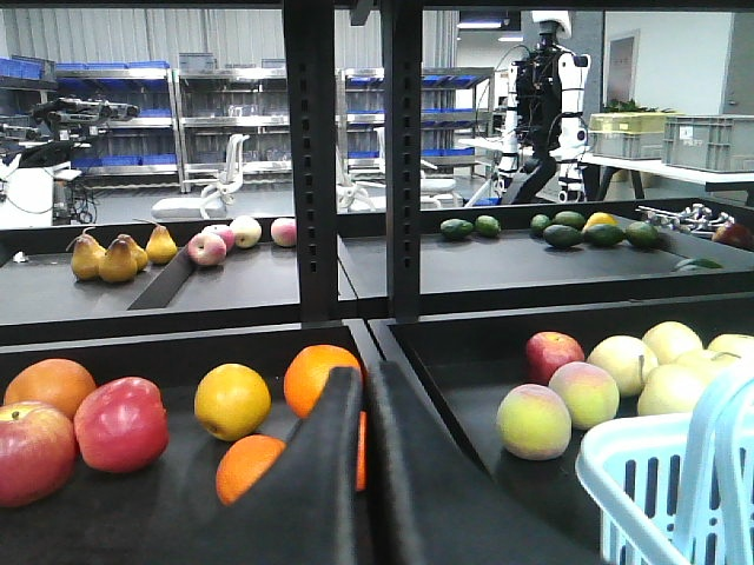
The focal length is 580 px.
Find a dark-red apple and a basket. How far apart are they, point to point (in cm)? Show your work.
Dark-red apple: pixel (121, 418), depth ≈ 57.1 cm
Basket: pixel (661, 477), depth ≈ 40.2 cm
Difference in the image plane ≈ 43.8 cm
Depth difference = 57.1 − 40.2 = 16.9 cm
Straight-line distance = √(difference in the image plane² + depth difference²) = √(43.8² + 16.9²) = 46.9 cm
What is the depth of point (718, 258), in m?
1.307
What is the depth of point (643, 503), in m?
0.404
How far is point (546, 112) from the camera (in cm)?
255.3
